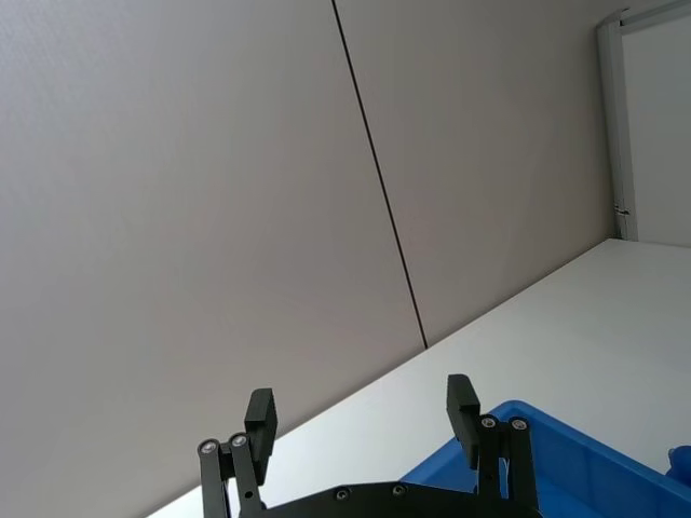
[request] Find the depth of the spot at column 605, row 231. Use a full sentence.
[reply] The distance between the lens and the spot at column 605, row 231 is 0.758 meters.
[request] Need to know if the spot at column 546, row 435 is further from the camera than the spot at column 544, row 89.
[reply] No
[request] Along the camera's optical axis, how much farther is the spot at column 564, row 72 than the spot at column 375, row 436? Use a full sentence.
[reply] The distance from the camera to the spot at column 564, row 72 exceeds that to the spot at column 375, row 436 by 0.189 meters.
